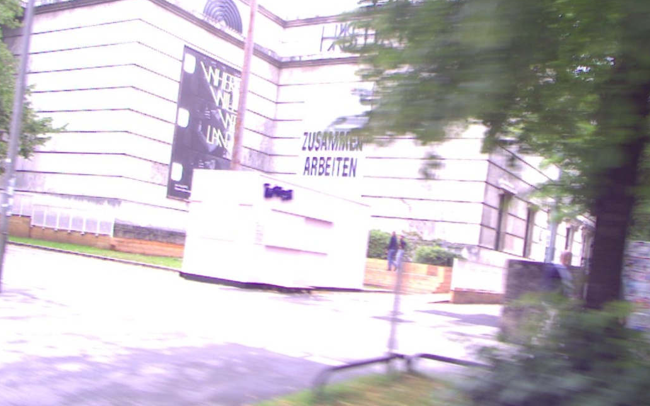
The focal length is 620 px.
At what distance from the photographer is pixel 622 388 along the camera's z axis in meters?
3.76

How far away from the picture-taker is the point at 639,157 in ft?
14.4

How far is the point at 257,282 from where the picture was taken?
17.7 m

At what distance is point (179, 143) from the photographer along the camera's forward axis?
3538 centimetres

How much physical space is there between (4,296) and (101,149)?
24.0 meters

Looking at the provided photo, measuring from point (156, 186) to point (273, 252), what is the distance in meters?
17.9

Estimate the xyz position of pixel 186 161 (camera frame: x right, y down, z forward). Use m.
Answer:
(-7.52, -2.13, 35.73)

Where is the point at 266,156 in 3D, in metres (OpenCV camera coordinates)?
(-3.63, -2.77, 40.83)

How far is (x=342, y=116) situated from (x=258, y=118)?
36865mm

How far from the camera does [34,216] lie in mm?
32751

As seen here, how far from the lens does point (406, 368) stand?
272 inches

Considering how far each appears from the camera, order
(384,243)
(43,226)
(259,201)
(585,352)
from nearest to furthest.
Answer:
(585,352) < (259,201) < (384,243) < (43,226)

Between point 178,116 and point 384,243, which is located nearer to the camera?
point 384,243

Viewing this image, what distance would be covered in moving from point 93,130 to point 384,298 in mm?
21541

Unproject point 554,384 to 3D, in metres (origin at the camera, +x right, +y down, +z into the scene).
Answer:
(1.55, 1.17, 3.96)

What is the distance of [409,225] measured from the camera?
113ft

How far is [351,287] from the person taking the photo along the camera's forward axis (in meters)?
21.4

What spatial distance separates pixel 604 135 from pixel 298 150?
35.7m

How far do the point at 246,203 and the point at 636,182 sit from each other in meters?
13.9

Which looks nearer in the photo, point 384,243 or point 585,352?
point 585,352

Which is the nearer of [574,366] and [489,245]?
[574,366]

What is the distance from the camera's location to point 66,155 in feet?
117

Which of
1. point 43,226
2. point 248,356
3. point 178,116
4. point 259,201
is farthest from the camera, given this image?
point 178,116
